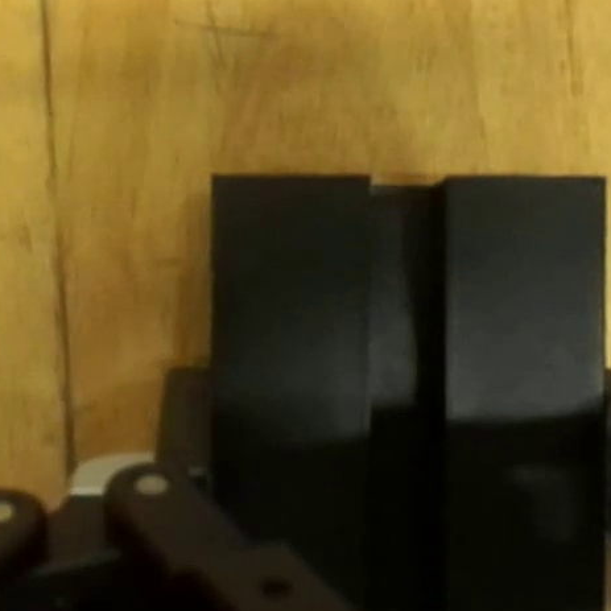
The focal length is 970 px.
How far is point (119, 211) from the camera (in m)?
0.168
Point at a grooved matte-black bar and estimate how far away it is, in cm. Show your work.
Location: (525, 223)
Endpoints: (446, 402), (602, 402)
Apparent size = 602 - 446 = 156 px
True size ~ 2.4 cm
Depth = focal length * true size / apparent size = 970 * 2.4 / 156 = 14.9 cm
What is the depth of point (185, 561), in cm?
10.0
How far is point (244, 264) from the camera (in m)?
0.149
